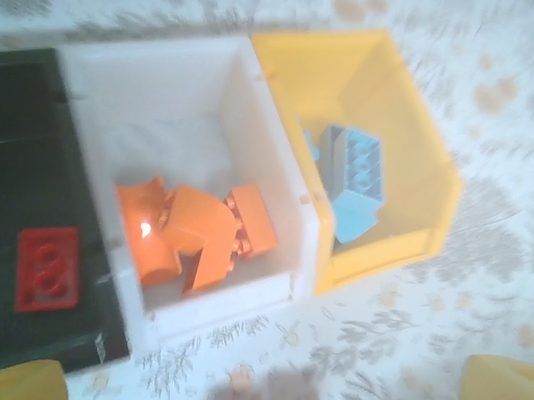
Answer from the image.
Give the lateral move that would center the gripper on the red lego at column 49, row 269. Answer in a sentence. For the fingers to line up with the red lego at column 49, row 269, the hand should shift 5.0 inches to the left.
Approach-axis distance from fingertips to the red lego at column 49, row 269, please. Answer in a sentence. The axial distance from the jaws to the red lego at column 49, row 269 is 5.5 inches.
